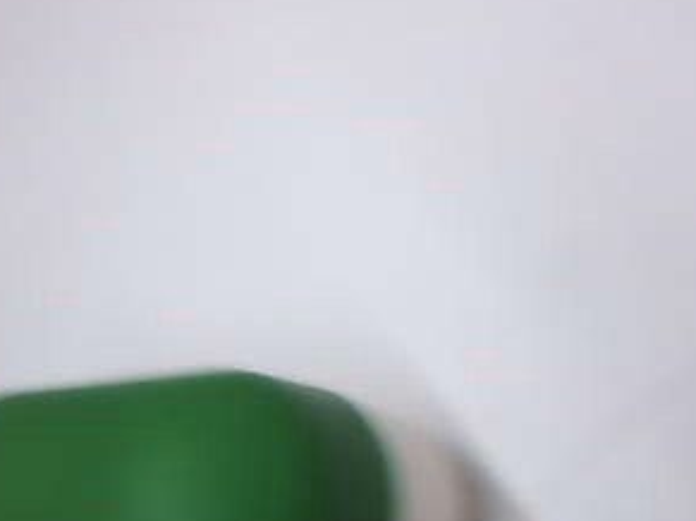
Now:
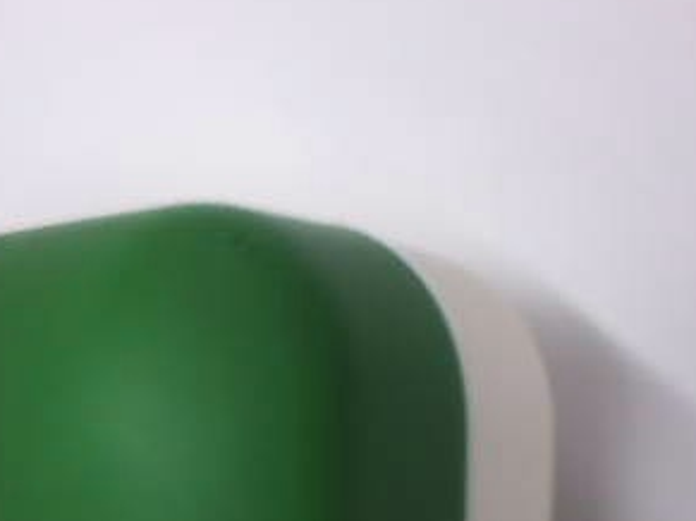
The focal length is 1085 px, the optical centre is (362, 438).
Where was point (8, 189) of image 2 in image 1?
[496, 230]
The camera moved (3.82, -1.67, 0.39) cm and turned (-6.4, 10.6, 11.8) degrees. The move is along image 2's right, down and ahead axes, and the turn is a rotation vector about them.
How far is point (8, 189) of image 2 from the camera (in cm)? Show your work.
Match in image 1: (496, 230)
Lens distortion: small
Corrected for the turn = (496, 230) rotated by (6.4, -10.6, -11.8) degrees = (237, 99)
Parallax in x = 237 − 8 = 229 px
Pixels from centre = 237 − 362 = -125 px
Depth = (focal length × move right − pixels from centre × move ahead) / parallax = (1085 × 3.82 − (-125) × 0.39) / 229 = (4144.7 − (-48.75)) / 229 = 4193.45 / 229 = 18.3 cm
